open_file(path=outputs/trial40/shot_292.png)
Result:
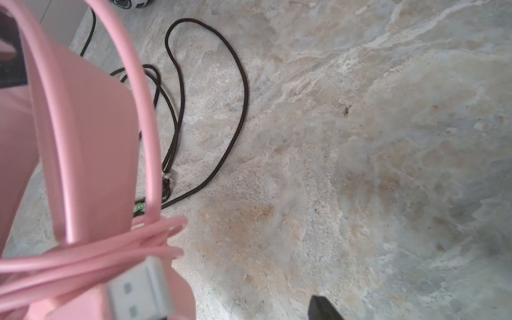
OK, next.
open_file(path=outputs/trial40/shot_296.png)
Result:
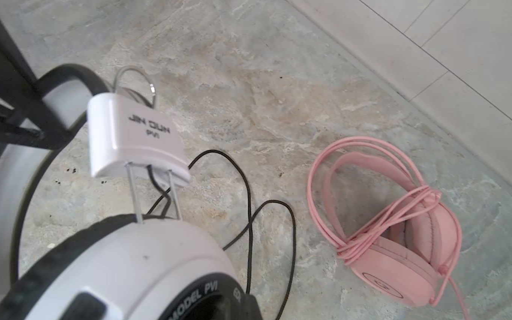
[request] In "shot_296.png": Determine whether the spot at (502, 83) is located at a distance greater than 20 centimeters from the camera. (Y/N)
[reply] Y
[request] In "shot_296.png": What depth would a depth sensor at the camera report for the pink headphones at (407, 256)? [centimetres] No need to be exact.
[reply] 32
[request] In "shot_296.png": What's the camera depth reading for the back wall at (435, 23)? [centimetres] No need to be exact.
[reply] 44
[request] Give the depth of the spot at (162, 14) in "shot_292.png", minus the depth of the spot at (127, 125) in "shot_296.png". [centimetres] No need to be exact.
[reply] 31
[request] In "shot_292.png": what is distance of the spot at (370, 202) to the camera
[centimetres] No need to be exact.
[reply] 22
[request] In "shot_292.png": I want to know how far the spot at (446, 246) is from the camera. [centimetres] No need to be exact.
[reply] 19
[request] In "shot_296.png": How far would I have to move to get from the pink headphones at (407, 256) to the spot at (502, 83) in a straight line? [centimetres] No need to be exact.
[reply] 32
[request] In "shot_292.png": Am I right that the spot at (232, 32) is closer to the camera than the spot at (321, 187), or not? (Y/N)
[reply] N
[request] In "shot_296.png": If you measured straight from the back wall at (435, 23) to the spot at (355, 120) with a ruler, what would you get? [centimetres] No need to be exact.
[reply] 18
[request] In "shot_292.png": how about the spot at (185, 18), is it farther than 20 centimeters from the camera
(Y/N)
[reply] Y
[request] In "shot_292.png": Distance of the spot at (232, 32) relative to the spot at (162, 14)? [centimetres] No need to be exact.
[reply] 16
